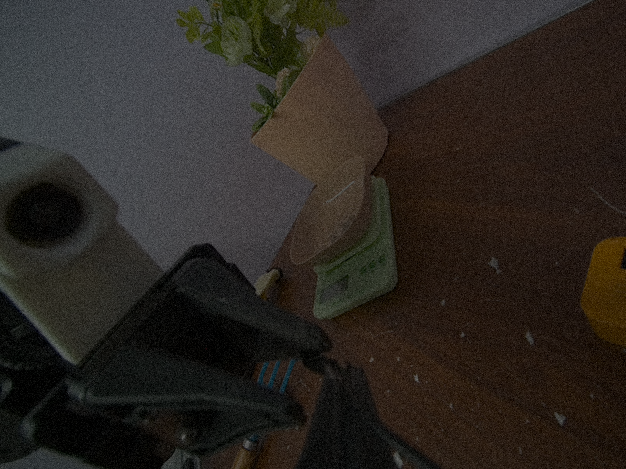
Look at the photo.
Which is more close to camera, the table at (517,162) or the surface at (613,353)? the surface at (613,353)
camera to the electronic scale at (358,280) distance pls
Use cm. approx. 31.2cm
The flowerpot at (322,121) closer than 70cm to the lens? yes
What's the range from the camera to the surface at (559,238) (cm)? approx. 17.8cm
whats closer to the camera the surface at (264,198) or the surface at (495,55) the surface at (495,55)
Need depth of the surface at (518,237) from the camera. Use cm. approx. 20.2cm
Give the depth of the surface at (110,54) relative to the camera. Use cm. approx. 54.9cm
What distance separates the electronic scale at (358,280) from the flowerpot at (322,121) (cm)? approx. 22.4cm
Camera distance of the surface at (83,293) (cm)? approx. 11.8cm
